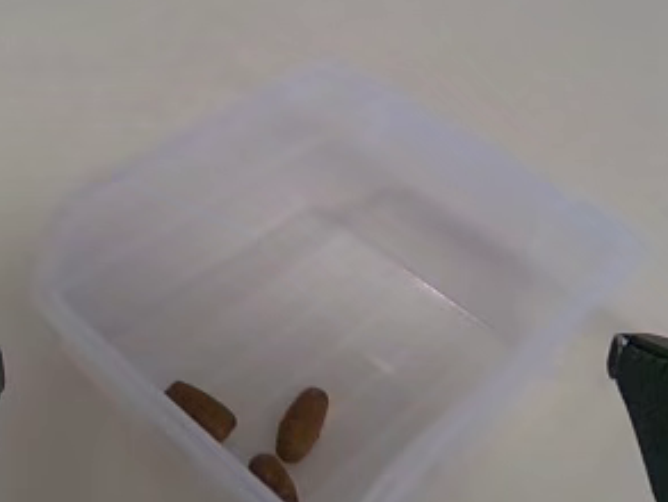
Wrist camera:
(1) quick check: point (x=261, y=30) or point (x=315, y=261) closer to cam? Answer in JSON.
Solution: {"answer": "point (x=315, y=261)"}
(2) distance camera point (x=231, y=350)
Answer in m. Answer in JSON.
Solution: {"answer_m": 0.23}
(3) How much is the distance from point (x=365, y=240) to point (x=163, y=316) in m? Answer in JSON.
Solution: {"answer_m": 0.07}
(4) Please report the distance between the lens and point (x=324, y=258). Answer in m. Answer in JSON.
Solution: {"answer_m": 0.26}
